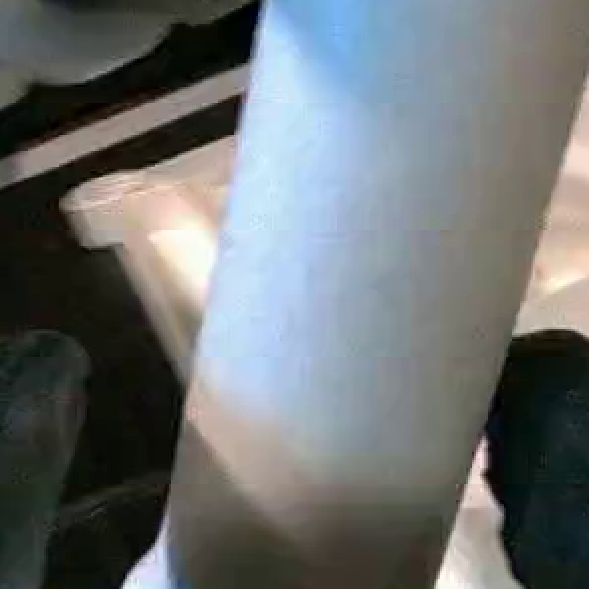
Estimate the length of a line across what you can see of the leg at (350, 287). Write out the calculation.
True span: about 3.4 cm
Opposite edges: (218, 256), (513, 327)
Span in the image = sqrt((513 - 218)^2 + (327 - 256)^2) = 303 px
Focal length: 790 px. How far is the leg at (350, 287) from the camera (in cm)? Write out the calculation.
Depth = focal length * true span / span in the image = 790 * 3.4 / 303 = 8.9 cm
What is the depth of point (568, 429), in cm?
8.4
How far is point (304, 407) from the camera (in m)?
0.085
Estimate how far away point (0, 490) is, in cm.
7.5
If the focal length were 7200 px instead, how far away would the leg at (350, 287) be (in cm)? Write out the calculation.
Depth = focal length * true span / span in the image = 7200 * 3.4 / 303 = 80.8 cm
